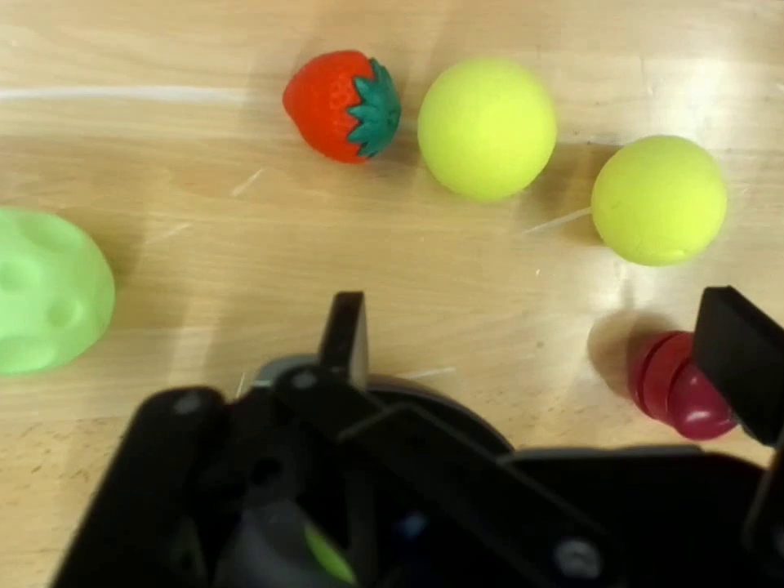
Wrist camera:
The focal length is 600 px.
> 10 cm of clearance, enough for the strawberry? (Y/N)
Y.
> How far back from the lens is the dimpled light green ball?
20.4 cm.
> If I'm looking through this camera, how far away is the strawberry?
22.9 cm.
